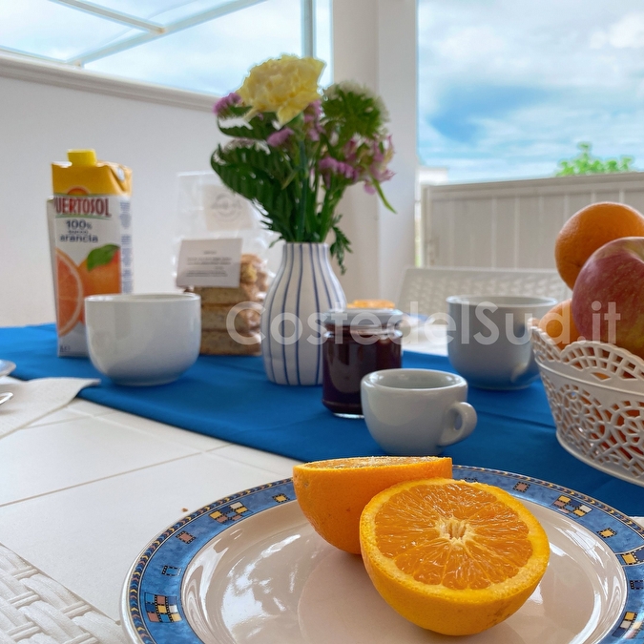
For this image, determine the depth of the orange juice carton.
=> about 749 millimeters
For this image, determine the depth of the apple at pixel (x=642, y=299).
=> about 459 millimeters
For this image, determine the depth of the point at (x=106, y=312).
=> about 654 millimeters
For this image, determine the depth of the flower bouquet at pixel (x=300, y=190).
=> about 683 millimeters
